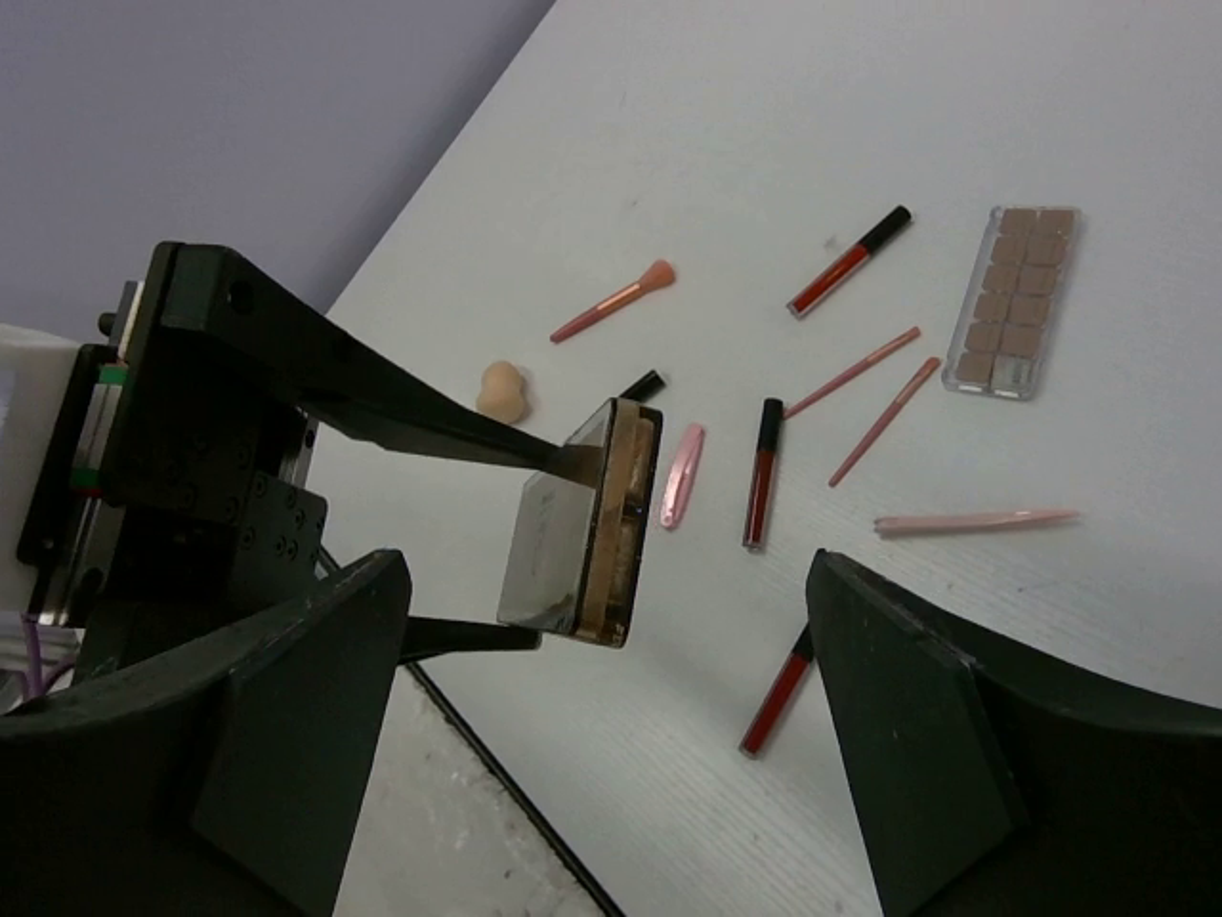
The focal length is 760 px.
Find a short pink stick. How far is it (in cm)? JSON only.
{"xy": [682, 474], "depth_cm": 52.8}
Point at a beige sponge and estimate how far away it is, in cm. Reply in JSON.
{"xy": [501, 388], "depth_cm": 60.8}
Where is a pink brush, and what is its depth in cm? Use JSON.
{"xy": [617, 300], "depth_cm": 61.3}
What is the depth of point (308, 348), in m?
0.189
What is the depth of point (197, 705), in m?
0.074
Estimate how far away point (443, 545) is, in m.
0.615
